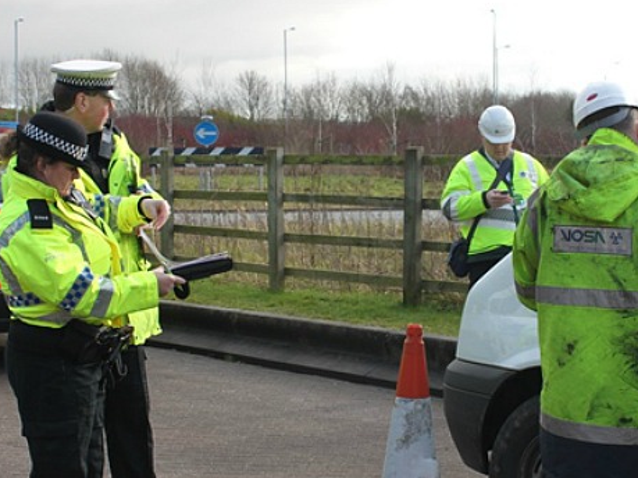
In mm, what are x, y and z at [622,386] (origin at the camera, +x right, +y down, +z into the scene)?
(887, 434, 3064)

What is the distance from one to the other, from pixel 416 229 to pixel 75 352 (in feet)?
20.2

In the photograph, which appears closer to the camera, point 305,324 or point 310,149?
point 305,324

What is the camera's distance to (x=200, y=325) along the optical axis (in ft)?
34.0

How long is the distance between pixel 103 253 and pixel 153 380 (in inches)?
182

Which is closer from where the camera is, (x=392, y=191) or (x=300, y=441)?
(x=300, y=441)

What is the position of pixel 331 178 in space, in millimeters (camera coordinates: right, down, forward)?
(137, -660, 11523)

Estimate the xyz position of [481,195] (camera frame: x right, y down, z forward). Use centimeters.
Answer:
(102, -28, 662)

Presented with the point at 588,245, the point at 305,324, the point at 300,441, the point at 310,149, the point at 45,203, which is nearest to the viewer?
the point at 588,245

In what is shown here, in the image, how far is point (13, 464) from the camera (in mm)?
6138

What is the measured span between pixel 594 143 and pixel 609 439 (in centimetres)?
89

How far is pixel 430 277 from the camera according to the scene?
10.2 metres

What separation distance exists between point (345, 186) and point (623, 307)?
27.7 feet

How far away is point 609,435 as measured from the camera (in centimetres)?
307

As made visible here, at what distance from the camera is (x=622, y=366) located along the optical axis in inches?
121

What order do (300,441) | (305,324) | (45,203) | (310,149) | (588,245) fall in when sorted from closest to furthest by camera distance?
(588,245)
(45,203)
(300,441)
(305,324)
(310,149)

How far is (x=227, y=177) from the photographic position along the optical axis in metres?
14.1

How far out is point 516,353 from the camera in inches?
170

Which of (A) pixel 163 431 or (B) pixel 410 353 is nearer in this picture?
(B) pixel 410 353

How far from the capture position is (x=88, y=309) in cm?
377

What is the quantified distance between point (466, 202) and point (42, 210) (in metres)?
3.47

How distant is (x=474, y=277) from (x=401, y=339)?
5.54 ft

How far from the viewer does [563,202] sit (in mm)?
3157
